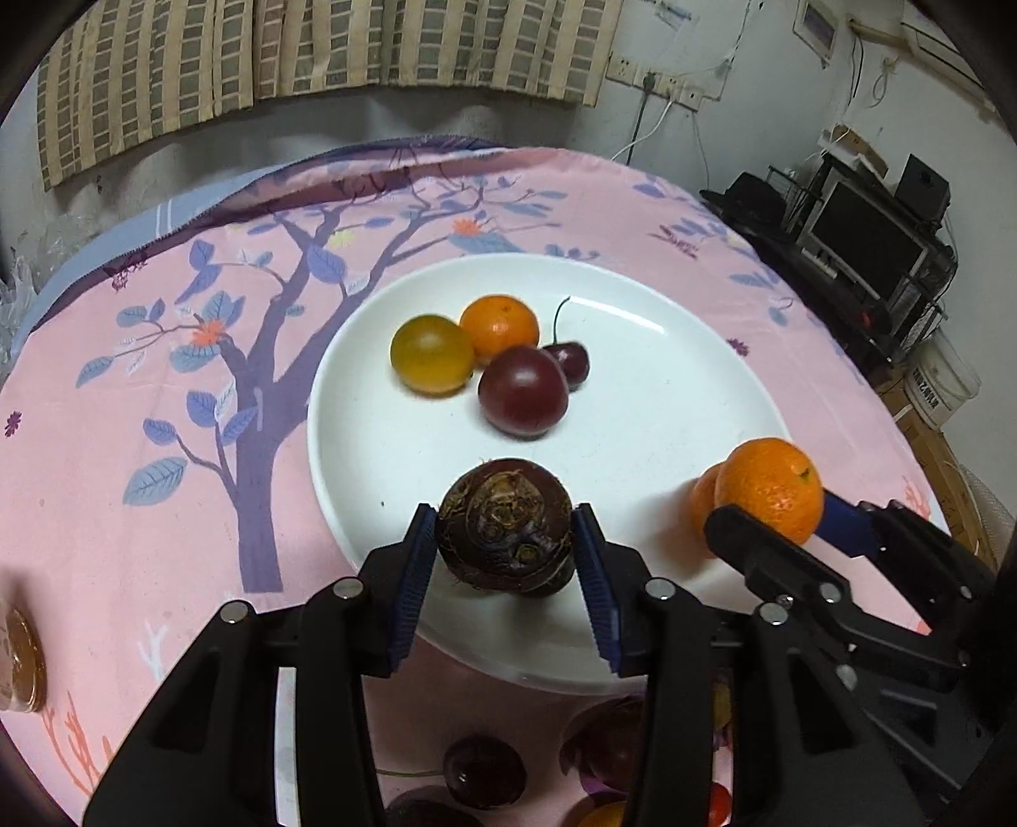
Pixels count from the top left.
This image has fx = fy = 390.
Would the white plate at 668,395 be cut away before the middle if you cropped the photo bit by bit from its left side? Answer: No.
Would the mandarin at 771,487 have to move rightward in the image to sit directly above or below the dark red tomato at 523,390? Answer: No.
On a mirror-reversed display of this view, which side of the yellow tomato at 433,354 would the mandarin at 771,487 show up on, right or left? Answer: Left.
